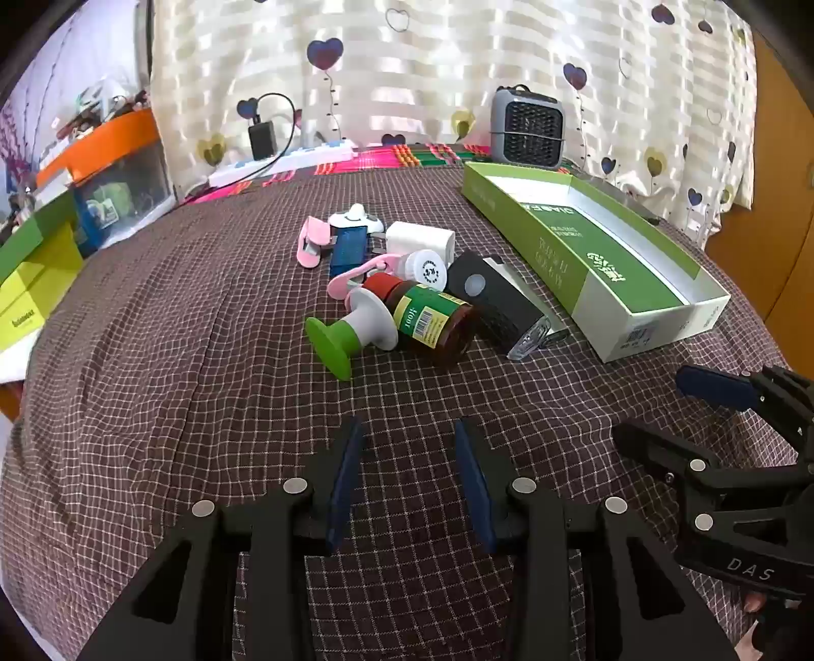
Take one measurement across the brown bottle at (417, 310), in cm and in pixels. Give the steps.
Real span ≈ 3.0 cm
Edges: (400, 345), (429, 288)
Apparent span = √((429 - 400)² + (345 - 288)²) = 64 px
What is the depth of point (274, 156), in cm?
41.6
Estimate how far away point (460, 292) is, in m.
0.168
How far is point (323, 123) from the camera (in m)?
0.453
